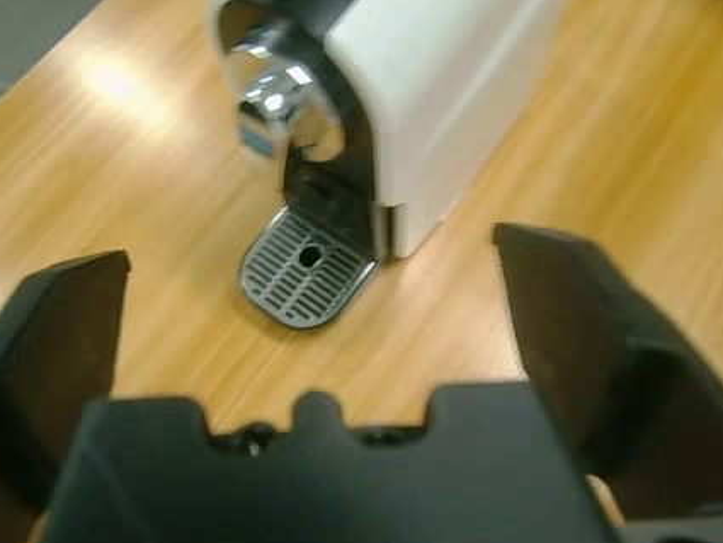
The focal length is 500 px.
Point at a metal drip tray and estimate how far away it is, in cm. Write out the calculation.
Position in the image: (301, 273)
Opposite edges: (254, 242), (346, 304)
Span in pixels = √((346 − 254)² + (304 − 242)²) = 111 px
Real span ≈ 8.3 cm
Distance from the camera = focal length × real span ÷ span in pixels = 500 × 8.3 ÷ 111 = 37.4 cm
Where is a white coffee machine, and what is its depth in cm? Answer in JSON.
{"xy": [385, 26], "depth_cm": 19.2}
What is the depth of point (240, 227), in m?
0.410
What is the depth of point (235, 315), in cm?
38.4
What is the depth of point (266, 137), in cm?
23.0
